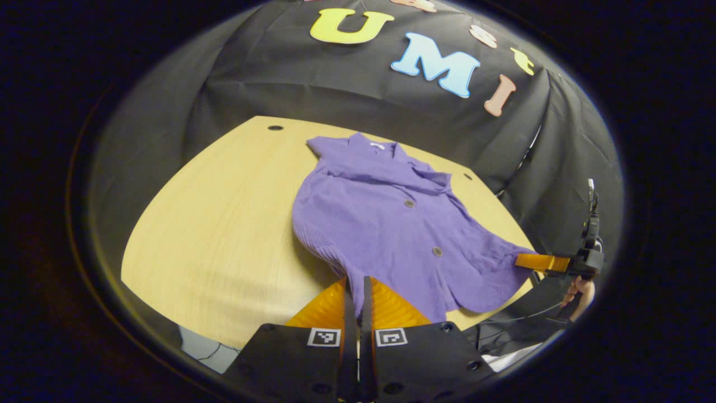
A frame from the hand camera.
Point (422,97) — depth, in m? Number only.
0.639
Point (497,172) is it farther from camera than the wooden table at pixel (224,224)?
yes
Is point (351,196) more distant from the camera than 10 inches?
yes
